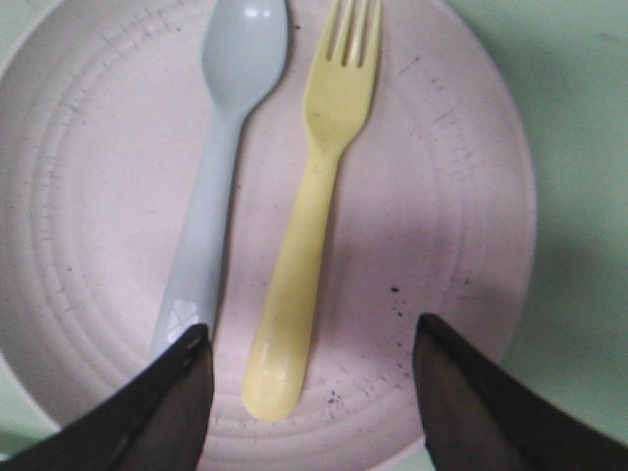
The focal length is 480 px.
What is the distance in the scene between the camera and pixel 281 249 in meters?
0.189

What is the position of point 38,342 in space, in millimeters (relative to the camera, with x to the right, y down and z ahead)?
(-97, 42, 174)

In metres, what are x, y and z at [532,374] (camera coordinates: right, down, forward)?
(0.084, 0.057, 0.184)

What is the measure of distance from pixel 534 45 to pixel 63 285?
0.661 ft

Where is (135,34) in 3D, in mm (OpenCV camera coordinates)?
(-68, -74, 190)

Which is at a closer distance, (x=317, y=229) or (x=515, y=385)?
(x=515, y=385)

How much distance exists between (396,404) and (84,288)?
12.5 centimetres

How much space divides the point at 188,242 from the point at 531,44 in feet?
0.497

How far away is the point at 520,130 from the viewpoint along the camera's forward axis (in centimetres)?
16.2

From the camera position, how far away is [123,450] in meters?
0.066

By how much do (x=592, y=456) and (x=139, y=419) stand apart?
6.3 cm

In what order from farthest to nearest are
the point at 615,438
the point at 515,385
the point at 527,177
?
the point at 615,438
the point at 527,177
the point at 515,385

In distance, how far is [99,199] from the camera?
0.629ft

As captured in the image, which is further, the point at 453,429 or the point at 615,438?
the point at 615,438

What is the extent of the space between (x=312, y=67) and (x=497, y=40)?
0.236ft

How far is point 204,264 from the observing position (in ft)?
0.600

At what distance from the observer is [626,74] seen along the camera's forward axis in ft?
0.607

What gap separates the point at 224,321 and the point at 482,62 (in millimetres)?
133

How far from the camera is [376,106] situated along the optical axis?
0.620 feet

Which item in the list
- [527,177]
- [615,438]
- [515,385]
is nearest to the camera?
[515,385]

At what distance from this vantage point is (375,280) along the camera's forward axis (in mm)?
188

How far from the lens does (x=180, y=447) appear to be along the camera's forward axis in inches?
3.42
